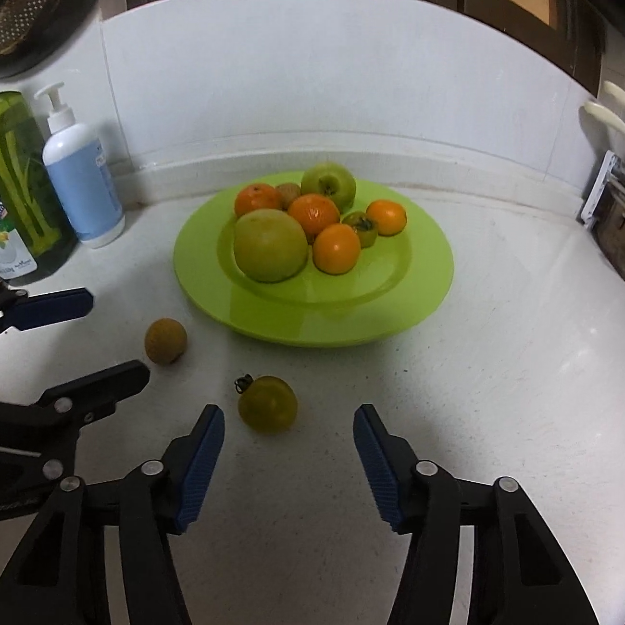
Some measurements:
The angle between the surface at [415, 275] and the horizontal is 18 degrees.
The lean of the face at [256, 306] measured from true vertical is 73 degrees.
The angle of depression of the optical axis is 50 degrees.
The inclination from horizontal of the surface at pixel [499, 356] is 0 degrees.
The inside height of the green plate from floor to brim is 14 mm.
